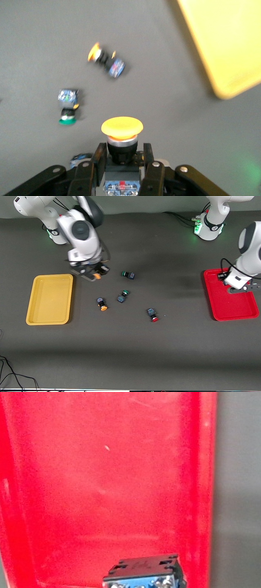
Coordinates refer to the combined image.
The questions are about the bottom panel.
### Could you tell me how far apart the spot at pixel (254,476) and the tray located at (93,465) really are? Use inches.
7.3

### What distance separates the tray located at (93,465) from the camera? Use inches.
14.6

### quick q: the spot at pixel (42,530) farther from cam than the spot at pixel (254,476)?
yep

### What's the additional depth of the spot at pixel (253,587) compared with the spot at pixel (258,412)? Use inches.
1.9

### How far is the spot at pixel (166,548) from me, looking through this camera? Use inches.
14.6

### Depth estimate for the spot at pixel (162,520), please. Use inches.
14.3

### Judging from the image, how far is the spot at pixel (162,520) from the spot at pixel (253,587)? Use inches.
5.7

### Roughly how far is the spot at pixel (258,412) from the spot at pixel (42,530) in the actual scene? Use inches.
11.8

